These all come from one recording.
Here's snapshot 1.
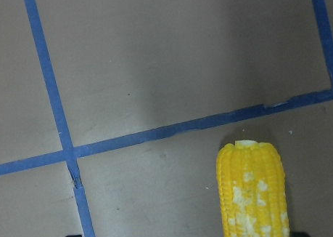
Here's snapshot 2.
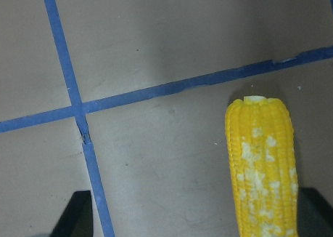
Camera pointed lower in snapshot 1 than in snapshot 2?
No
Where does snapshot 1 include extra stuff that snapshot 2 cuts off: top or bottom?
Top
